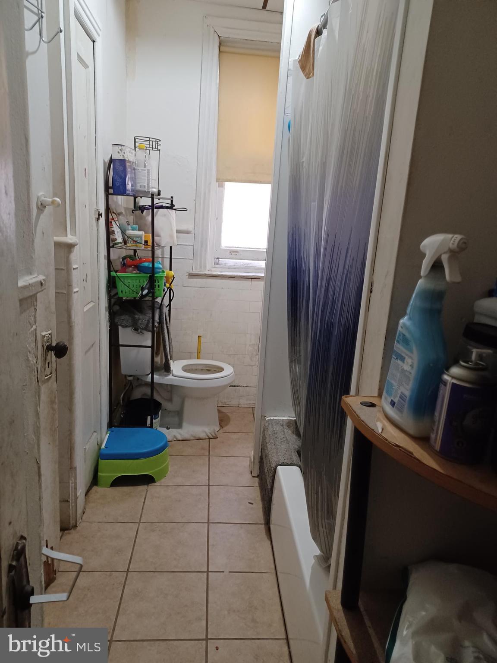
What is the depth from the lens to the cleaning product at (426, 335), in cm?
67.1
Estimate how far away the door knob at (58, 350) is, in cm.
154.5
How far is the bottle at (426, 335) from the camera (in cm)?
67.1
